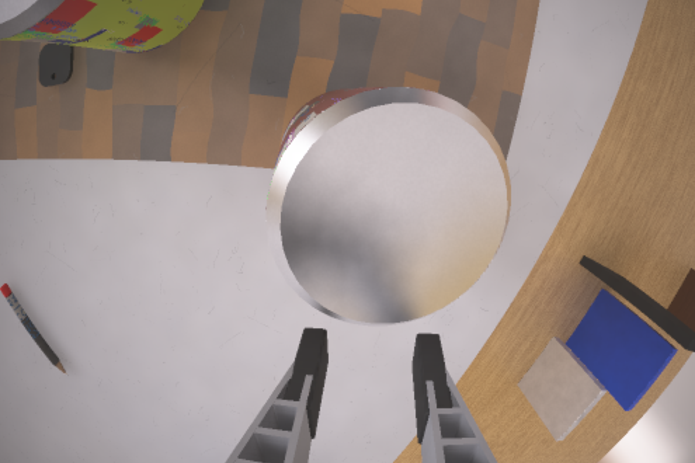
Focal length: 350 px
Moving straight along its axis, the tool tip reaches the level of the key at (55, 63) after 49 mm.
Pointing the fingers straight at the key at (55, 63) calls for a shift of 184 mm left and 135 mm up.
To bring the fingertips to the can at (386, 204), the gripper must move 5 mm right, 63 mm up and 14 mm back.
